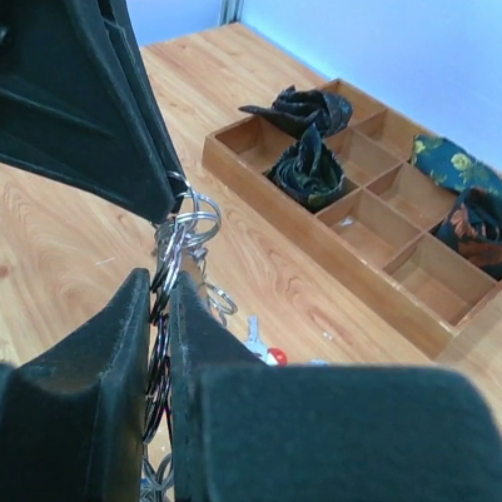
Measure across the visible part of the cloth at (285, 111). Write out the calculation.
Physical size ≈ 14.0 cm
Endpoints: (241, 107), (349, 118)
Apparent size = sqrt((349 - 241)^2 + (118 - 107)^2) = 109 px
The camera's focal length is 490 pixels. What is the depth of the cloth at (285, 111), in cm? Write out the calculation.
Depth = focal length * physical size / apparent size = 490 * 14.0 / 109 = 62.9 cm
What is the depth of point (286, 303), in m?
0.495
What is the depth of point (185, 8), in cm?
92.1
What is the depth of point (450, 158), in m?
0.562
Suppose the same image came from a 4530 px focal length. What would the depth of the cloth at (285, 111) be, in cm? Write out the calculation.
Depth = focal length * physical size / apparent size = 4530 * 14.0 / 109 = 581.8 cm
